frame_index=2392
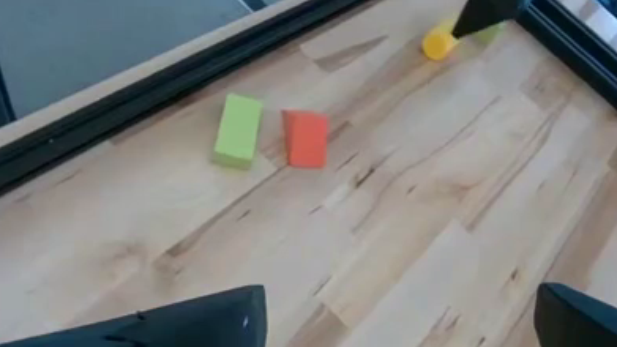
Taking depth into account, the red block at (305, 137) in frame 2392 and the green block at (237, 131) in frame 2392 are 56 mm apart.
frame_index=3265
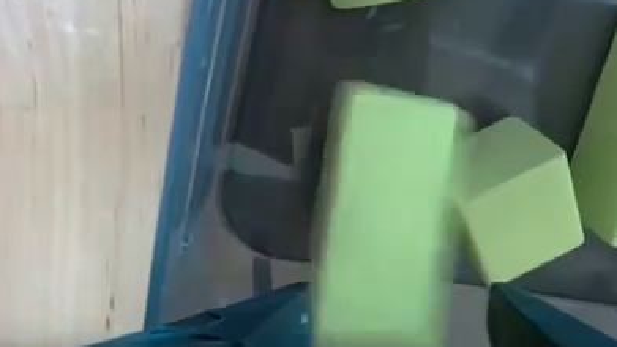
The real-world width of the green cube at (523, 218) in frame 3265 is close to 30 mm.
